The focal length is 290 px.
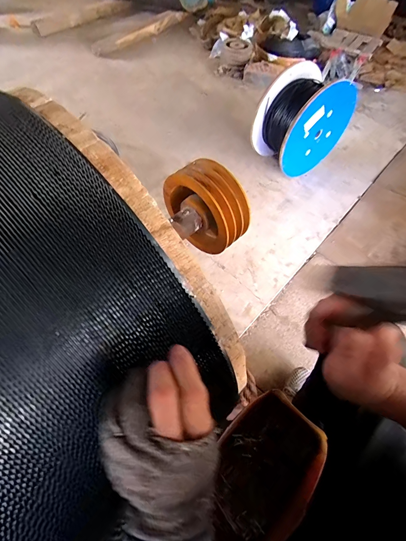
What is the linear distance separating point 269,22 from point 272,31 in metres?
0.07

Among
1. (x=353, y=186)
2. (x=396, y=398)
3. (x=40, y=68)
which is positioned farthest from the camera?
(x=40, y=68)

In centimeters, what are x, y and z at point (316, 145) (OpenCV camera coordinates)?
(50.3, -55.6, 129.9)

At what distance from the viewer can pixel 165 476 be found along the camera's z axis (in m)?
0.20

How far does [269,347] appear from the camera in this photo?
944 millimetres

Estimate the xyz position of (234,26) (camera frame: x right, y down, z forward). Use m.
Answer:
(0.238, -1.827, 2.192)

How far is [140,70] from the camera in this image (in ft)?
6.23

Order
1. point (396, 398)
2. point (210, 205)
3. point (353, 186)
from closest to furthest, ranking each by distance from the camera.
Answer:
point (396, 398) < point (210, 205) < point (353, 186)

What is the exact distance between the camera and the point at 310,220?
1253 mm

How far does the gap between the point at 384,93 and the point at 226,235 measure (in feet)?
6.46

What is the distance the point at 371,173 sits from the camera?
4.750ft

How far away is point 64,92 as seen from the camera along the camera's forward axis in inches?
76.91

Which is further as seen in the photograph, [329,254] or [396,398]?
[329,254]

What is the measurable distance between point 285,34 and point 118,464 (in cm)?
266.7

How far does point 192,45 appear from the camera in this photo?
235.8cm

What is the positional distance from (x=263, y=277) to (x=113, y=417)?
37.78 inches

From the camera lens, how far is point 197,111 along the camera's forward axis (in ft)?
5.45

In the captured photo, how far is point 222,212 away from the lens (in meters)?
0.63

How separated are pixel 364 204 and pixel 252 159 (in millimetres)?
574

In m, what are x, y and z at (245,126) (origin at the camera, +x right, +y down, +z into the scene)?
(0.230, -0.783, 1.596)

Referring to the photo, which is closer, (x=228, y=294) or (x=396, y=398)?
(x=396, y=398)

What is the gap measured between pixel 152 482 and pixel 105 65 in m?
2.30

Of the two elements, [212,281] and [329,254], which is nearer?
[212,281]
